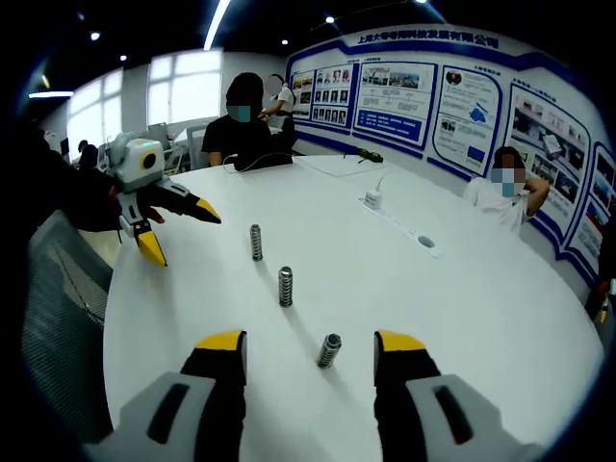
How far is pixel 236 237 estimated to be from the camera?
0.342m

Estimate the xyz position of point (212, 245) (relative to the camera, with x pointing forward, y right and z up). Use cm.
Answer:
(31.5, -16.8, -1.4)

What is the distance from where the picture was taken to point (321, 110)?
9.853ft

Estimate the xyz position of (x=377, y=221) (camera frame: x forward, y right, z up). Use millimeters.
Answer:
(434, 148, 35)

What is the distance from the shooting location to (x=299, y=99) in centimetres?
342.6

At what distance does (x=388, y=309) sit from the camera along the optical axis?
9.60 inches

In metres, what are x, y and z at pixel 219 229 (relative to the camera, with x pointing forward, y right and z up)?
(0.357, -0.173, 0.015)

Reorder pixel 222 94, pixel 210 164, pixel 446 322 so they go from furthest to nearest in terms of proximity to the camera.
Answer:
pixel 222 94 > pixel 210 164 > pixel 446 322

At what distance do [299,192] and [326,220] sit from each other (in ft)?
0.484

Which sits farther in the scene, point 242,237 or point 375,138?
point 375,138

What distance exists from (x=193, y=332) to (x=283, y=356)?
10.7 cm

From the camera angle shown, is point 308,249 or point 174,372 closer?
point 174,372

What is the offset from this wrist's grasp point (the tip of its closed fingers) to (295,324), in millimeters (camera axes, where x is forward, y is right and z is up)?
(91, -23, -38)

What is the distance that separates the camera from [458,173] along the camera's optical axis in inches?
60.86

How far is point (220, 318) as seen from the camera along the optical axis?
210 millimetres

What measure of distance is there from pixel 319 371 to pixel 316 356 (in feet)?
0.056

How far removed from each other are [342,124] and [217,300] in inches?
124.02

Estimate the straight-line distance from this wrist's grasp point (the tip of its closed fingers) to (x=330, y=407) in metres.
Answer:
0.099

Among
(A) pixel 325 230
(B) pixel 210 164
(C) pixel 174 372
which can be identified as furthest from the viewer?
(B) pixel 210 164

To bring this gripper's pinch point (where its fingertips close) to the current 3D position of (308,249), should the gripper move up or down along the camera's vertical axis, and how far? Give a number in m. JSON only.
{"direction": "up", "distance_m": 0.042}

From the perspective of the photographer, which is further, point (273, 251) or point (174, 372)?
point (273, 251)

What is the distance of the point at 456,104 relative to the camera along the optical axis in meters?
1.254

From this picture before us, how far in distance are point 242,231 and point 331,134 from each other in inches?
124.75

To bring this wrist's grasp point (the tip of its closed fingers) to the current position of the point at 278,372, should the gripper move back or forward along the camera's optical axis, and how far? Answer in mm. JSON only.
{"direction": "forward", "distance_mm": 42}

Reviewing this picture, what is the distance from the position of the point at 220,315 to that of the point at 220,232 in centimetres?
18.0

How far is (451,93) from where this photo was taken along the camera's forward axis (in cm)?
123.9

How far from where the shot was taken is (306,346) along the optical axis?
19.5 centimetres
